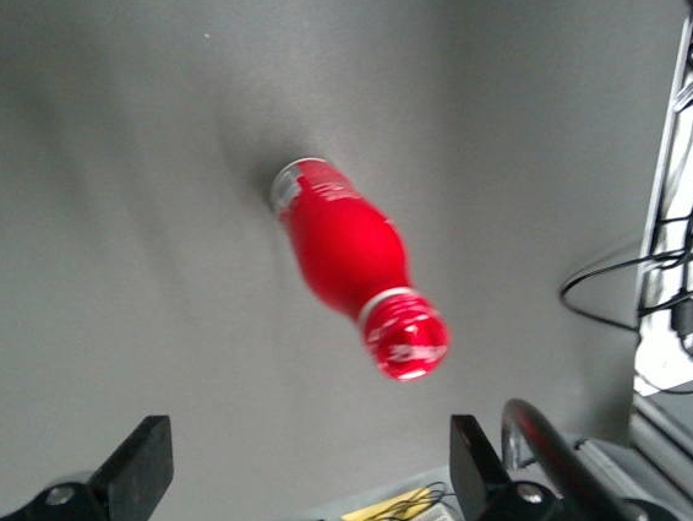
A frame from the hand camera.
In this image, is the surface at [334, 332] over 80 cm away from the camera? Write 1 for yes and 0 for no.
0
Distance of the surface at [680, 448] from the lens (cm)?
It's 44.3 cm away.
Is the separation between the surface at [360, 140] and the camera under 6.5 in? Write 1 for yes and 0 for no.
0
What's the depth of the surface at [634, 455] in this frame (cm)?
About 47.0 cm from the camera.
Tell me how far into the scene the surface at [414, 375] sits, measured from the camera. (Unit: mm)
About 178 mm from the camera.
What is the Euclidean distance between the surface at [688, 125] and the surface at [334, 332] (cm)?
Estimated: 34.4 cm.
